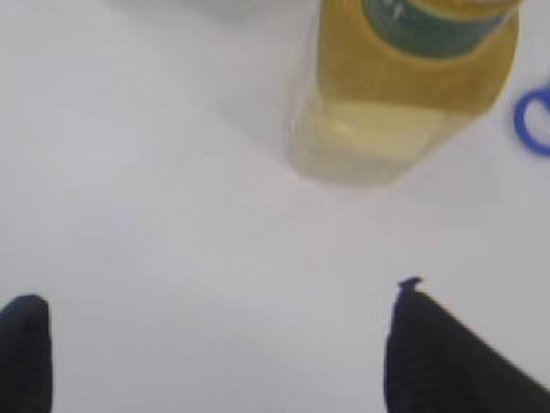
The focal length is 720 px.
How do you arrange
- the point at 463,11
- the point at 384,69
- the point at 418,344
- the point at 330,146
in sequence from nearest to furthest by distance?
the point at 418,344, the point at 463,11, the point at 384,69, the point at 330,146

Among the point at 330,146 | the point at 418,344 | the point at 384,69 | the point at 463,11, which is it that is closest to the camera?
the point at 418,344

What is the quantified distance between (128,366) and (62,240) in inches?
2.65

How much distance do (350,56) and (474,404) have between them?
14.1 centimetres

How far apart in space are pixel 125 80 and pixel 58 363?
0.141 m

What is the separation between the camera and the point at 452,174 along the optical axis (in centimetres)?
35.6

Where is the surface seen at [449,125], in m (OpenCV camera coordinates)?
(0.056, -0.027, 0.242)

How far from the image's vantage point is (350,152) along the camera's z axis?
0.296 m

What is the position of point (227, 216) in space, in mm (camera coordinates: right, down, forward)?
(-23, 5, 347)

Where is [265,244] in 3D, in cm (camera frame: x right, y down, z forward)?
(-0.5, 1.8, 34.6)

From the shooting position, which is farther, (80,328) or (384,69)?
(80,328)

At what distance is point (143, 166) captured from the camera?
0.350 metres

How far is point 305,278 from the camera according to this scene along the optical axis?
34.4 centimetres

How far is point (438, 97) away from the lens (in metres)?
0.219

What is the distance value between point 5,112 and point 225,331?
154 mm

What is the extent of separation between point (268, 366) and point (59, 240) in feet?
0.377

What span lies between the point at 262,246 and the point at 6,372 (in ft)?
0.828

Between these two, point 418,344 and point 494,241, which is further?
point 494,241

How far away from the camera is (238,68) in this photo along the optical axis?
14.18 inches

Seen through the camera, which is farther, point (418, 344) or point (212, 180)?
point (212, 180)

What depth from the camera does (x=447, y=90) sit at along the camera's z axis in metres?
0.217

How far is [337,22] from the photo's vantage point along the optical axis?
21.1cm

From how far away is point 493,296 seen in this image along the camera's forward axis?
348mm
